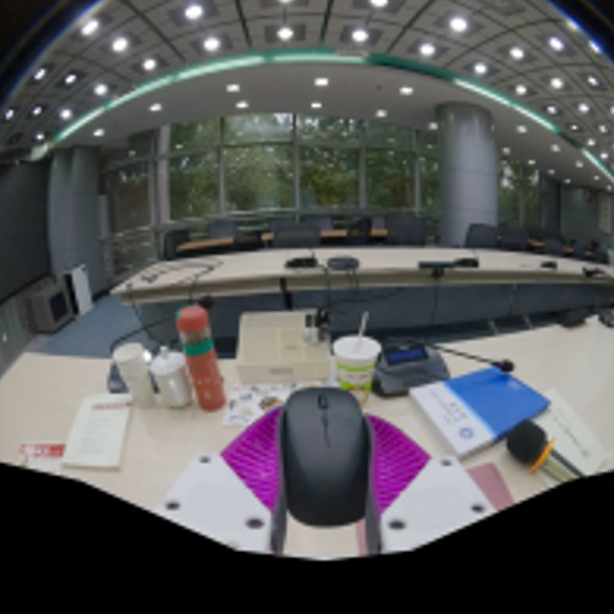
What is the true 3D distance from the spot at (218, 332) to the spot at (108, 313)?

Around 2.82m.

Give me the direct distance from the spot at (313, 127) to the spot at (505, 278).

Around 4.57m.

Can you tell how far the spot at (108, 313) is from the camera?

Around 3.44m.

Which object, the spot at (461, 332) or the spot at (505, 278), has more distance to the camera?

The spot at (461, 332).

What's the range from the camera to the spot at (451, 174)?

Around 3.42m.

